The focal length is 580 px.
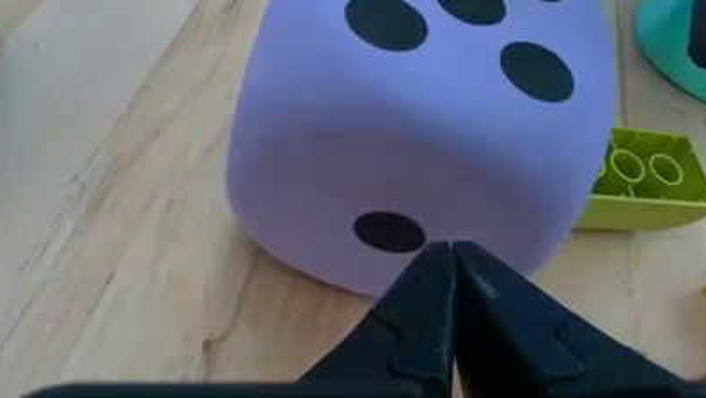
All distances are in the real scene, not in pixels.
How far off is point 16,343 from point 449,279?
0.112 metres

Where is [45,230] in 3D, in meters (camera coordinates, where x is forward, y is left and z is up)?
(0.159, 0.081, -0.008)

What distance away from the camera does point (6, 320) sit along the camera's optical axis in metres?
0.146

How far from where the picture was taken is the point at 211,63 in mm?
201

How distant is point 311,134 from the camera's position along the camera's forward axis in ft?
0.365

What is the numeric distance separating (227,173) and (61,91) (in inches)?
3.26

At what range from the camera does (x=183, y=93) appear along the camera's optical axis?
0.192m

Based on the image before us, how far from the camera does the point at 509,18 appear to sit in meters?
0.121

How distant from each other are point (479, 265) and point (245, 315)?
8.4 cm

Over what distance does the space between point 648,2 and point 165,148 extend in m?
0.228

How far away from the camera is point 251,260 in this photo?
6.56 inches

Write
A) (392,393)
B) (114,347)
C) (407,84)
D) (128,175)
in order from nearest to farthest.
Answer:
(392,393)
(407,84)
(114,347)
(128,175)

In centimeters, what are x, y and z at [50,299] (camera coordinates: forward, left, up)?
(15.1, 7.5, -2.5)

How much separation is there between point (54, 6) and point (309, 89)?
0.137 meters

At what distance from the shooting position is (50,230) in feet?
0.522

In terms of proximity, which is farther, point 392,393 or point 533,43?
point 533,43

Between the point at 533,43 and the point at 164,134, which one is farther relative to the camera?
the point at 164,134

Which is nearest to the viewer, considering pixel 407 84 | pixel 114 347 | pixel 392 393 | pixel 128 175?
pixel 392 393

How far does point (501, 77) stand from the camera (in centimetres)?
11.1

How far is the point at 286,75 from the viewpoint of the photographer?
0.359ft

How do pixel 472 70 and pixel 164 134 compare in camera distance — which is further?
pixel 164 134

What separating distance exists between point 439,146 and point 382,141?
1.1 centimetres

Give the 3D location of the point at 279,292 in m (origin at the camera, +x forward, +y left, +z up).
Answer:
(0.164, 0.020, -0.026)
